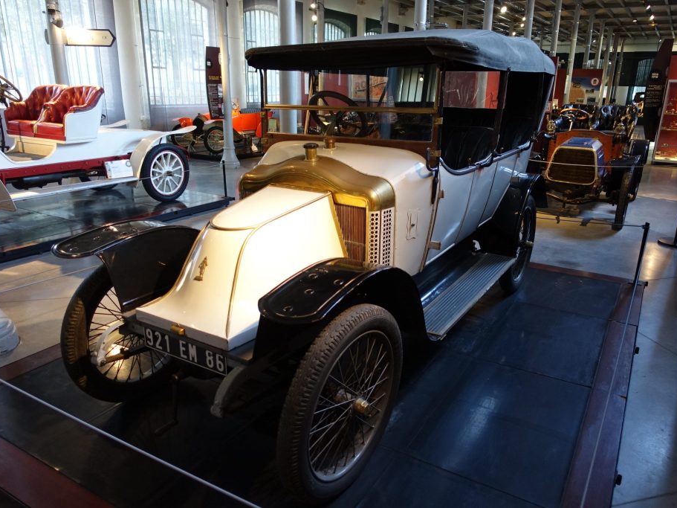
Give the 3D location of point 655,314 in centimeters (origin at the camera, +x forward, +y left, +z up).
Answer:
(371, -241, -46)

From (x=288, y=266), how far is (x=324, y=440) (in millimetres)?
743

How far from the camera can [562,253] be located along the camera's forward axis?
207 inches

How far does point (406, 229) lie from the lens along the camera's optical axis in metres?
2.61

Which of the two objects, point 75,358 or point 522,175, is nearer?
point 75,358

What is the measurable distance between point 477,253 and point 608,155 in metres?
5.60

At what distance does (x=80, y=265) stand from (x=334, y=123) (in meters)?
2.88

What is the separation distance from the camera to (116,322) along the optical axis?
7.25 ft

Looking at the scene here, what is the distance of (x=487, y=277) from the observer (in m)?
3.36

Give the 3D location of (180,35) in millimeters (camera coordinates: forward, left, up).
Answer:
(13698, 4316, 5968)

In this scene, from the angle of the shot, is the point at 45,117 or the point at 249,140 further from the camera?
the point at 249,140

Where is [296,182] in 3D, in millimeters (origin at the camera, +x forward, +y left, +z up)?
(2556, 212, 366)

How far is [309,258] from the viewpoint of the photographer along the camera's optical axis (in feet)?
7.48

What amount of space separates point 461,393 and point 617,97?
121 ft

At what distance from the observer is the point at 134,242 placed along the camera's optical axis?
94.4 inches

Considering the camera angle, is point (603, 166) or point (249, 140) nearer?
point (603, 166)

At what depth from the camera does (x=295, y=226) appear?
2.26 meters

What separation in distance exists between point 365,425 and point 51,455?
4.51ft

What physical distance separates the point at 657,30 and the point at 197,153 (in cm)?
2709

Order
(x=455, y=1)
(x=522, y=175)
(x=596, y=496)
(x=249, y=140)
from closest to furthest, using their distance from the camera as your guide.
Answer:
(x=596, y=496) < (x=522, y=175) < (x=249, y=140) < (x=455, y=1)

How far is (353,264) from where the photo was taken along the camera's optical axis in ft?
6.86

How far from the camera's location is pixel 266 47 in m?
2.88

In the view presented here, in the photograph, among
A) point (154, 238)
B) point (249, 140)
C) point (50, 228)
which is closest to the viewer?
point (154, 238)
